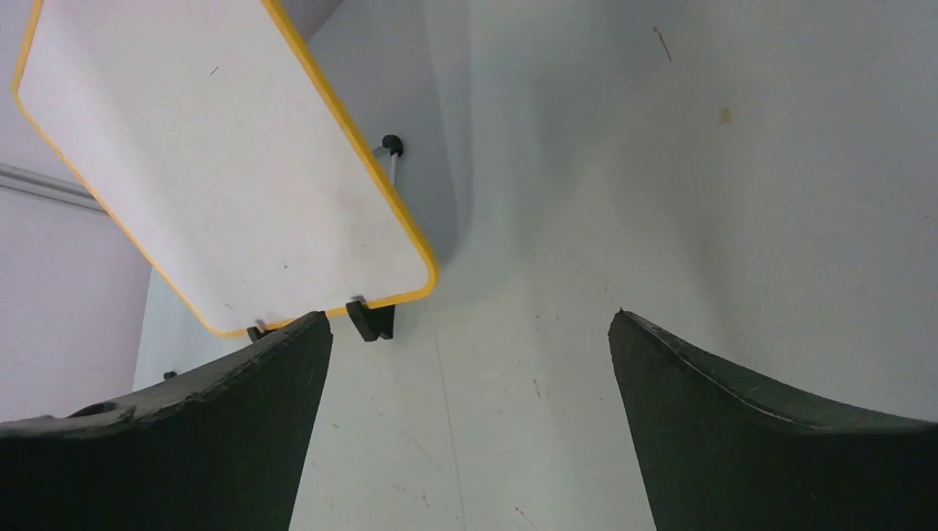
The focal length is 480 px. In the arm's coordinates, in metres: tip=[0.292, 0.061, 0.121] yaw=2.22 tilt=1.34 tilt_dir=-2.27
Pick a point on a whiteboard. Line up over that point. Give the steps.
Whiteboard: pixel (174, 94)
Where the gripper would land: (628, 363)
Error right in the picture ≈ -0.204 m
Error up in the picture ≈ 0.173 m
Picture right, in the arm's axes = (cos(yaw), sin(yaw)) = (cos(2.22), sin(2.22)) = (-0.605, 0.797)
Picture up, in the arm's axes = (-sin(yaw), cos(yaw)) = (-0.797, -0.605)
Move = error right × picture right + error up × picture up = -0.204 × (-0.605, 0.797) + 0.173 × (-0.797, -0.605) = (-0.014, -0.267) m
Goal = tip + move = (0.292, 0.061) + (-0.014, -0.267) = (0.278, -0.206) m
Length of the move = √((-0.014)² + (-0.267)²) = 0.267 m
Lined up to begin with (within 0.02 m)? 0.267 ≥ 0.02, so no
